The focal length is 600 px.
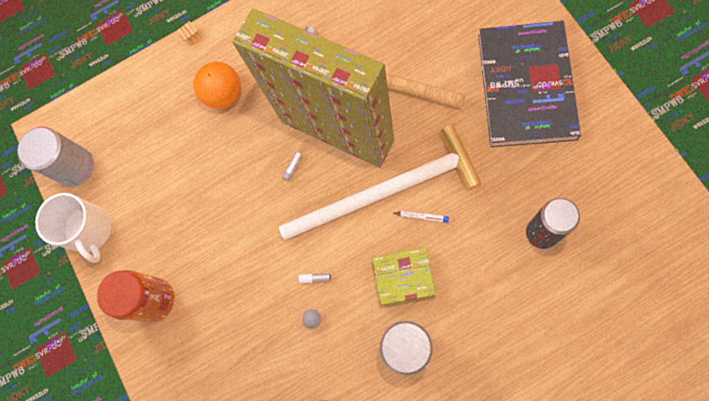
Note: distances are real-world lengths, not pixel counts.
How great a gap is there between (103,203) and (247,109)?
0.302 m

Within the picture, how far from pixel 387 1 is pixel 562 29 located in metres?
0.309

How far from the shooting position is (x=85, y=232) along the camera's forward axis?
0.966 m

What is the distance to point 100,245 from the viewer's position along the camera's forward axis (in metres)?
1.025

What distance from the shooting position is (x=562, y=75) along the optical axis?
3.239 feet

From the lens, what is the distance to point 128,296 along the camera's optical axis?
87.5cm

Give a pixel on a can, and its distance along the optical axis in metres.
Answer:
(406, 348), 0.826 metres

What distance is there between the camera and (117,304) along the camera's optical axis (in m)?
0.873

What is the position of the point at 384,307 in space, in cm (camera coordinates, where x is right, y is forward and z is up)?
(4.8, 95.1, -17.1)

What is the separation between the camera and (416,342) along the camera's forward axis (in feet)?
2.710

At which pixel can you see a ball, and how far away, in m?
[311, 318], 0.930 m

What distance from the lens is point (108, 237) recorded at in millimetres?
1030

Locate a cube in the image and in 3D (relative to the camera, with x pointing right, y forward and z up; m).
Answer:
(190, 33), at (-0.297, 1.080, 0.302)

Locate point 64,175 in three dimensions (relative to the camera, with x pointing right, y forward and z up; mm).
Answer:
(-489, 1006, 42)

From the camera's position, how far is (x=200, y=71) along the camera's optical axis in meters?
1.010

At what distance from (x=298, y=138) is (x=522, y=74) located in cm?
39.6

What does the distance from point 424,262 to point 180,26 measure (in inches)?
59.92

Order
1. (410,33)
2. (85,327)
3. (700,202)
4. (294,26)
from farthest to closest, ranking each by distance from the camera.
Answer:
(85,327) → (410,33) → (700,202) → (294,26)

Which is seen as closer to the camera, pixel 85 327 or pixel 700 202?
pixel 700 202

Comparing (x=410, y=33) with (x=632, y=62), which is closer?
(x=410, y=33)
